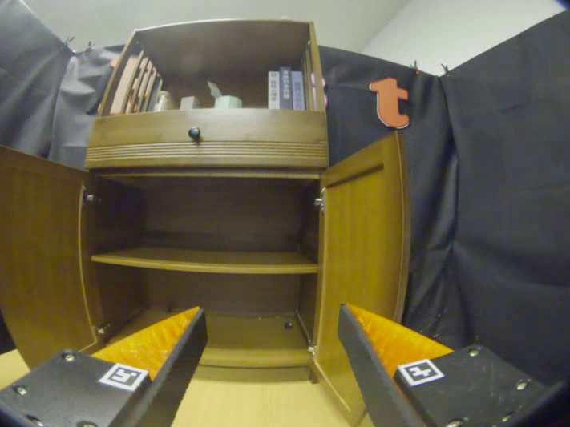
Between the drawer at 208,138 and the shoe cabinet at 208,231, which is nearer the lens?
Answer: The drawer
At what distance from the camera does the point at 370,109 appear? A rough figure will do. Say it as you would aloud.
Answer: One thousand twenty-four millimetres
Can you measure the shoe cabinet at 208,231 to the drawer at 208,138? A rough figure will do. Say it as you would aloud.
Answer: Four hundred forty-five millimetres
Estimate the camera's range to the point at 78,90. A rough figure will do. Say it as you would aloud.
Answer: Seven hundred twenty-one millimetres
